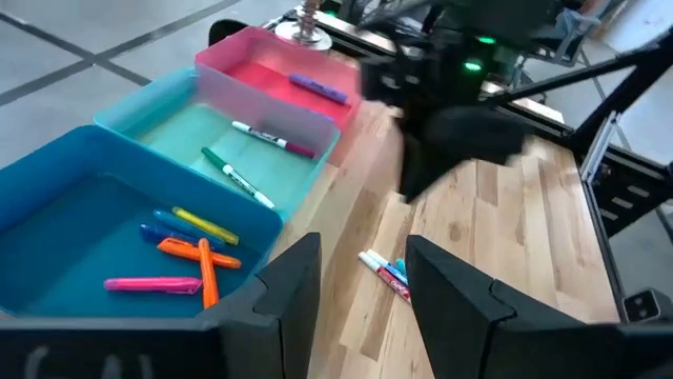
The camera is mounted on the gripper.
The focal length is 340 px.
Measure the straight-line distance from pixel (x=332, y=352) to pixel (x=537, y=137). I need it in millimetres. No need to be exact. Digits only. 694
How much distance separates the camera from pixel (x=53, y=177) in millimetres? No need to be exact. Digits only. 360
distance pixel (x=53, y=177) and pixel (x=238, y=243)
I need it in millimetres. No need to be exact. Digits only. 207
